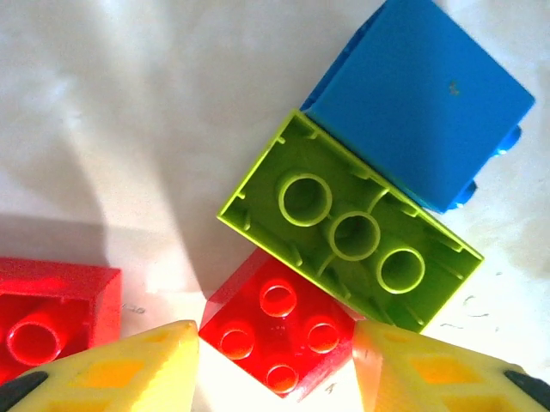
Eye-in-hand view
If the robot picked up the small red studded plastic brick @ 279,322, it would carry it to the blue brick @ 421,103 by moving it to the right in the frame.
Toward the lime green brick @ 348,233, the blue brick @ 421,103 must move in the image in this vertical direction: down.
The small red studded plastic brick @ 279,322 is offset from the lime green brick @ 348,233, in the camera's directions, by 18 mm to the left, 24 mm down and 1 mm forward.
